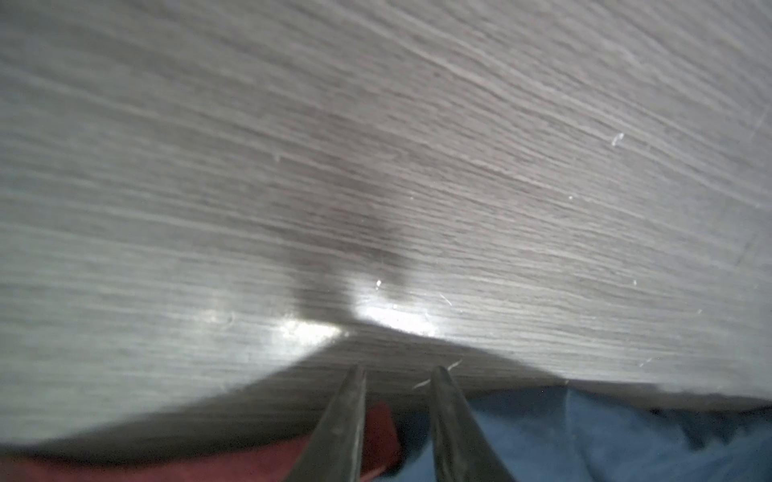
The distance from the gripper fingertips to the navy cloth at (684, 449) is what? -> 0.213 meters.
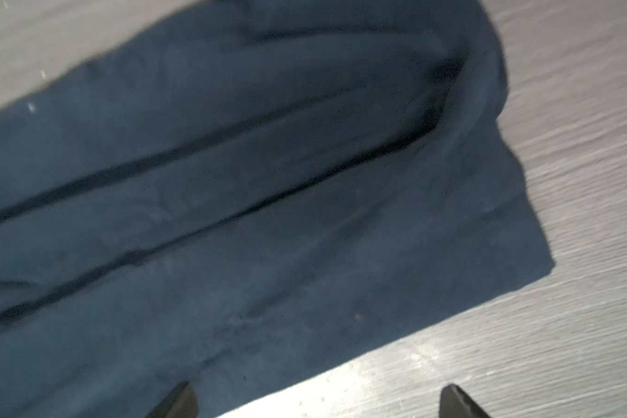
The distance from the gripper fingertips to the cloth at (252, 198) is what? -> 0.126 meters.
